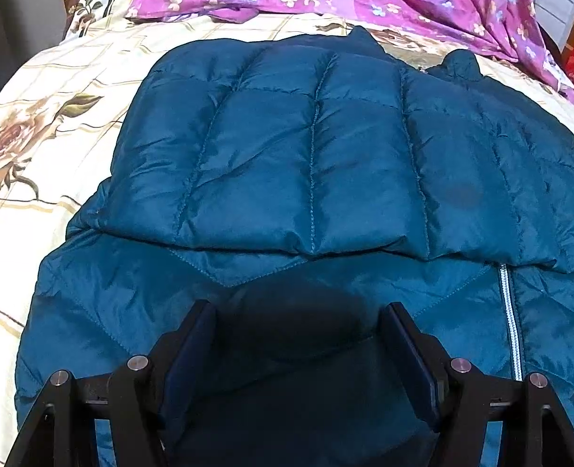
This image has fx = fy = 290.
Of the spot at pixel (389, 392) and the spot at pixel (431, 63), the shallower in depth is the spot at pixel (389, 392).
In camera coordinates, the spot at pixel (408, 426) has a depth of 9.4 centimeters.
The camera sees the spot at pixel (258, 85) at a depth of 18.1 centimeters.
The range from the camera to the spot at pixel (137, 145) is 15.2 centimeters.
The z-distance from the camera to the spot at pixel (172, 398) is 6.6 centimeters.
